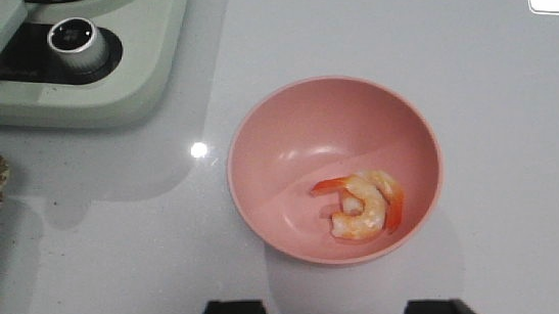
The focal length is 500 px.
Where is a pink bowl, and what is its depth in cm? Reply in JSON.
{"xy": [321, 128], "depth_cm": 36.6}
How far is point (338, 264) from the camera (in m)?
0.288
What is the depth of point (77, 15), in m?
0.363
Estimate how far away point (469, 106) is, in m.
0.407
